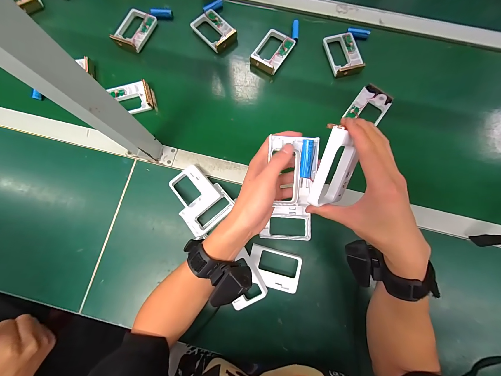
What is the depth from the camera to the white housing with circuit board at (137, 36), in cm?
48.6
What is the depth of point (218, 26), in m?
0.470
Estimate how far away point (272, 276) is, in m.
0.371
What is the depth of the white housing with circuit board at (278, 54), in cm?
47.2
